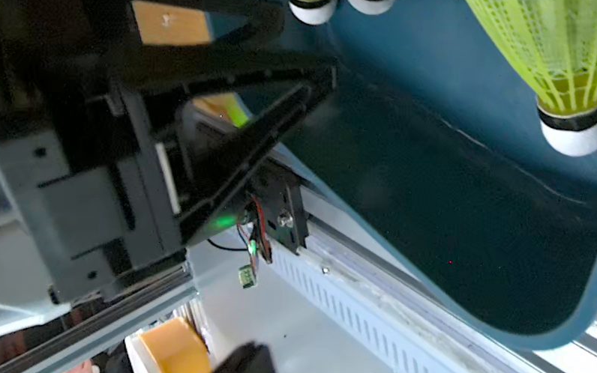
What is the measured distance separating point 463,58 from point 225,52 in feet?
0.335

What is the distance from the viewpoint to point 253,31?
0.699 feet

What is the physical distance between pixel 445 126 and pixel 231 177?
0.103 m

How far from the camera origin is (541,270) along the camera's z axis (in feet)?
0.583

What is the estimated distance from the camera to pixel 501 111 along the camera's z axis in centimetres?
20.9

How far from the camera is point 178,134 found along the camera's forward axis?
0.186 m

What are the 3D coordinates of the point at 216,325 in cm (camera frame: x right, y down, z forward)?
(-9.4, 16.6, 79.3)

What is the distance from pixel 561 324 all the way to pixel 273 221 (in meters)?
0.334

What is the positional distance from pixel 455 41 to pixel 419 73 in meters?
0.033

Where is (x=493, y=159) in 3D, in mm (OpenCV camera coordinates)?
(89, -10, 223)

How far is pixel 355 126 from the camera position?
26.9 centimetres

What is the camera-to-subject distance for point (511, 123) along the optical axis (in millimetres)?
206

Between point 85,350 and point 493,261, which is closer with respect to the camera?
point 493,261

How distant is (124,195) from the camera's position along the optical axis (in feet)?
0.599

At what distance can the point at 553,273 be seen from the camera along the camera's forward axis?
0.569ft

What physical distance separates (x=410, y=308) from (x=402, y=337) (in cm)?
3.1

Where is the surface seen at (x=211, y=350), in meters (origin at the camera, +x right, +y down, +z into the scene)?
(-0.109, 0.215, 0.876)

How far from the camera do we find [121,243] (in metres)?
0.192

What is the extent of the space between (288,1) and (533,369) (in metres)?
0.225
